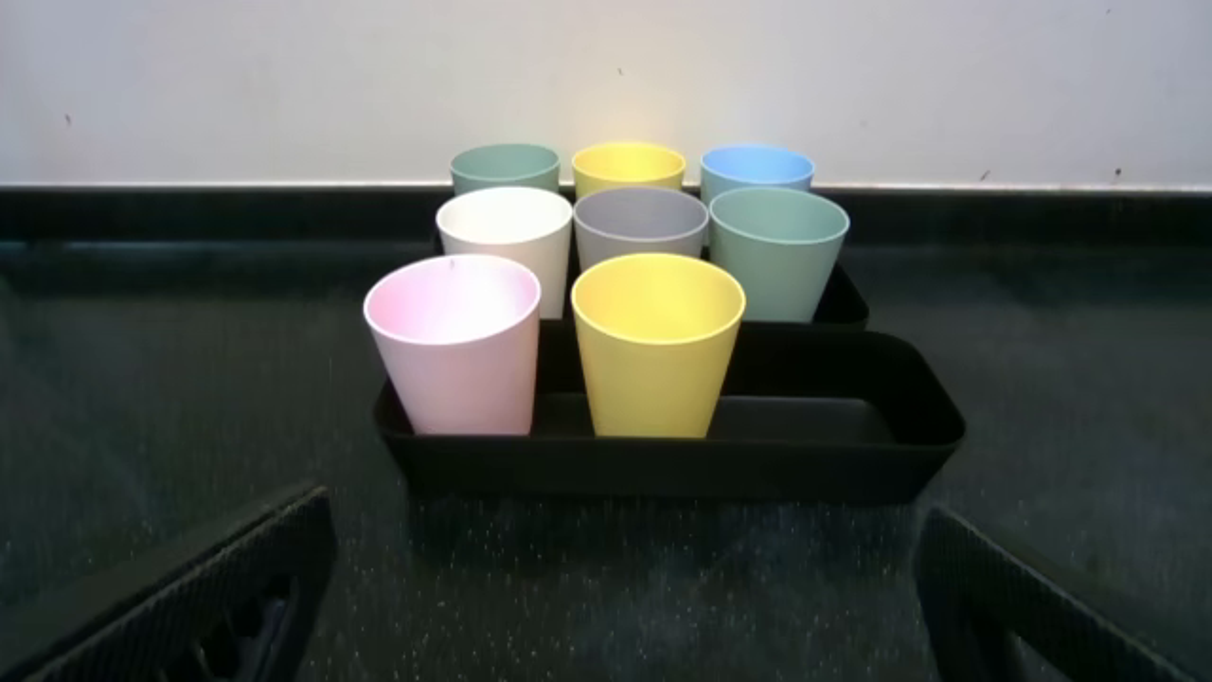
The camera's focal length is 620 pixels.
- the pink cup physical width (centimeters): 6.8
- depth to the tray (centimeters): 26.9
